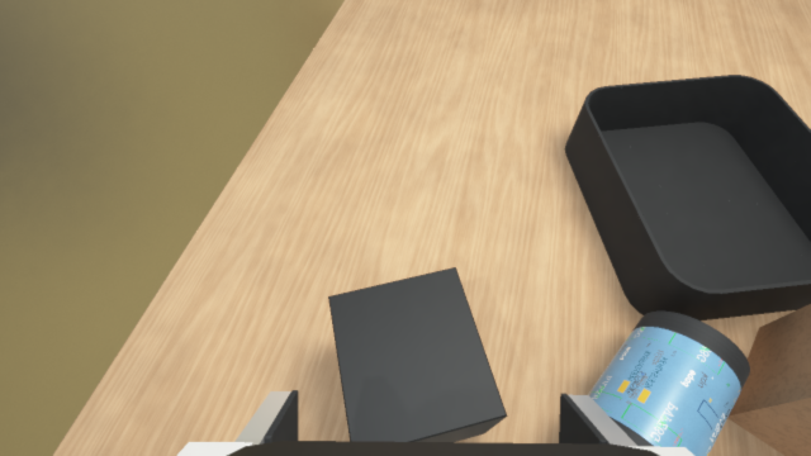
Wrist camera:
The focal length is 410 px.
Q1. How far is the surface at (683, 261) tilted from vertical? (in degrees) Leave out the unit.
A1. 90

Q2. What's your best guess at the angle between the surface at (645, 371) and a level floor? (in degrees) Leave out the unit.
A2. 37

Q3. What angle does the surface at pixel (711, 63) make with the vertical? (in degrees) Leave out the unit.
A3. 90

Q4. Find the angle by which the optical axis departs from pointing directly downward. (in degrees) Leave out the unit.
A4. 32

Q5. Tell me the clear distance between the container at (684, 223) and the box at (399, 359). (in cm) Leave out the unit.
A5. 14

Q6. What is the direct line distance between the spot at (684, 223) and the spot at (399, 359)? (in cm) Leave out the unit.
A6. 30

